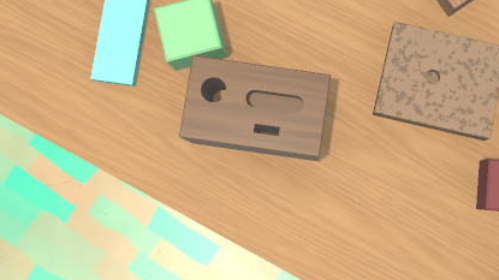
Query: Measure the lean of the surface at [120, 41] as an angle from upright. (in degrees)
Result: 90
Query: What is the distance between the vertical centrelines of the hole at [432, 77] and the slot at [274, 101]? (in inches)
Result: 4
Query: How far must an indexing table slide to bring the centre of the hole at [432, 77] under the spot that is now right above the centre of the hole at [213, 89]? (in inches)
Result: 5
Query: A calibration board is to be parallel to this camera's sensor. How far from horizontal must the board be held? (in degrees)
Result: 6
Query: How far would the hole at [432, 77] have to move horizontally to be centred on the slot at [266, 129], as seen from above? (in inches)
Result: 4
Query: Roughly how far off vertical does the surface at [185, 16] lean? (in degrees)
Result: 90
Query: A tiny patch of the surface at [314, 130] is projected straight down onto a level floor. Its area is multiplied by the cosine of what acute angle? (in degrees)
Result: 0
